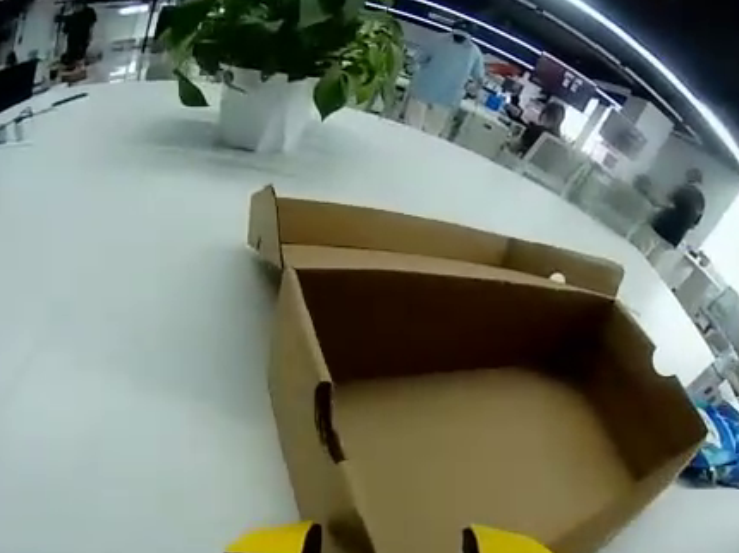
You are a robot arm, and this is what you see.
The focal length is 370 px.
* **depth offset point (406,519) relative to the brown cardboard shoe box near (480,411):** -8 cm
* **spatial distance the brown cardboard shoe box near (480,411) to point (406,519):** 10 cm
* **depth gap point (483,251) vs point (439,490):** 22 cm
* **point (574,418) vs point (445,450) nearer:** point (445,450)
